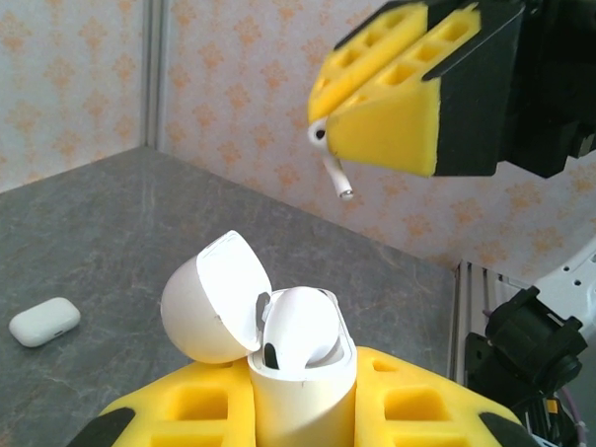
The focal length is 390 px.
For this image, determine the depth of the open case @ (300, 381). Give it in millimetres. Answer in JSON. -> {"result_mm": 65}
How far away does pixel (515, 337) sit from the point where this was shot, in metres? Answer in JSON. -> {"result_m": 0.398}
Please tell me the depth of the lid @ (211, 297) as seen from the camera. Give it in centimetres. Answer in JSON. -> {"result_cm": 6.6}
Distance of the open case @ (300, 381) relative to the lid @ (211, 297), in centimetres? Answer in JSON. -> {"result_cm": 2.1}
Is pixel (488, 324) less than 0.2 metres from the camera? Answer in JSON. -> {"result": false}
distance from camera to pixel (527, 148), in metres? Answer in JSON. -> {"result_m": 0.156}
